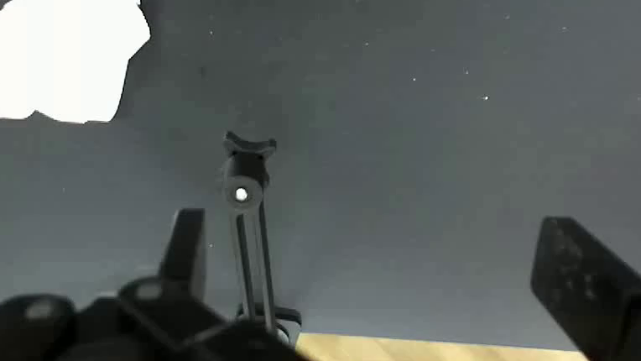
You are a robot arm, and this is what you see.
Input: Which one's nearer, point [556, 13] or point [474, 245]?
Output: Point [556, 13]
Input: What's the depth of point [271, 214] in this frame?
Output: 657 mm
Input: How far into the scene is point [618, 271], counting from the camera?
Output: 135 mm
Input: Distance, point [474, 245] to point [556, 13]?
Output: 256 mm
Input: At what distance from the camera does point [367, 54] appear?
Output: 558 mm
